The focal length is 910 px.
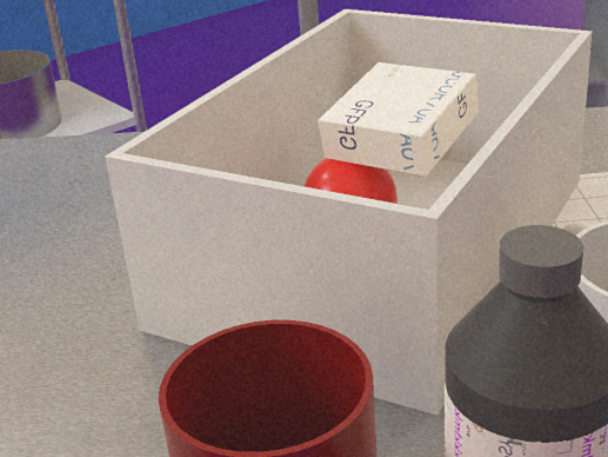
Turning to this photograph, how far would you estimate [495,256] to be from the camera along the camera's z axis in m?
0.53

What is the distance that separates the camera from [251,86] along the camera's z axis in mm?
627

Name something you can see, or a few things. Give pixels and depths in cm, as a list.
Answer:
- bottle (533, 396): 32.5 cm
- box (400, 118): 57.9 cm

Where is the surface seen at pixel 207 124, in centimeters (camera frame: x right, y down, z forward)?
(-6.2, -6.7, 59.0)

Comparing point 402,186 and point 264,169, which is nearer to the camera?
point 264,169

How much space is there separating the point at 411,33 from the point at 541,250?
42.1cm

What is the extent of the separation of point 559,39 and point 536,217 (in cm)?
14.4

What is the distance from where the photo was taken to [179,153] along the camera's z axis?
1.867 ft

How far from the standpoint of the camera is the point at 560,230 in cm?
33.9

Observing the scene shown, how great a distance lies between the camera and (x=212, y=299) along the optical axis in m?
0.53

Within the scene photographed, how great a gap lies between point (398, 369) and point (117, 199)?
0.617 ft

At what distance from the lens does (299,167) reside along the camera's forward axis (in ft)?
2.33

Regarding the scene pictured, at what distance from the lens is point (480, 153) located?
1.599ft

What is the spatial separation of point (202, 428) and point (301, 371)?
0.05m

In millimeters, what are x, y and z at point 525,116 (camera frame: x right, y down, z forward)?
(130, -66, 534)

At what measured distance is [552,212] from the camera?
2.114 feet

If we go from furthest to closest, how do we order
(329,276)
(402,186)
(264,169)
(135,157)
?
(402,186) > (264,169) > (135,157) > (329,276)
